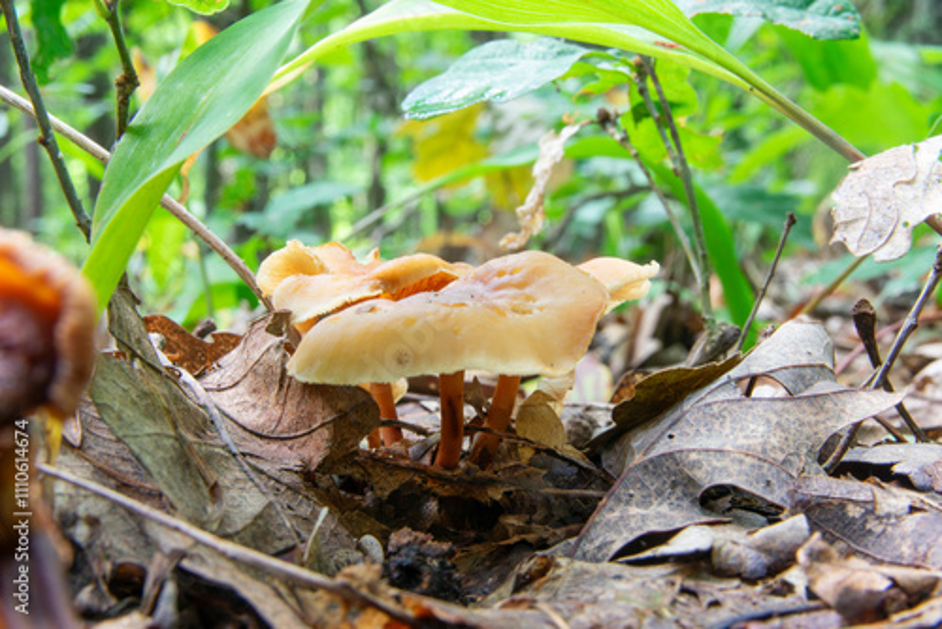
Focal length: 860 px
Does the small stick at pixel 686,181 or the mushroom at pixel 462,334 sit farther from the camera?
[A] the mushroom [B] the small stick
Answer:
B
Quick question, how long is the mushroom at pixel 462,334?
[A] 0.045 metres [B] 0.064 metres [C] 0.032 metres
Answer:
A
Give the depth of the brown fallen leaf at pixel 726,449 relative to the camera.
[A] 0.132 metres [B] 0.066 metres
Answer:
A
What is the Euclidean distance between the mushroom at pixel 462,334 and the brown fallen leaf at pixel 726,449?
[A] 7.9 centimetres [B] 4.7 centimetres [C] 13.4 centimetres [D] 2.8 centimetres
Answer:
B
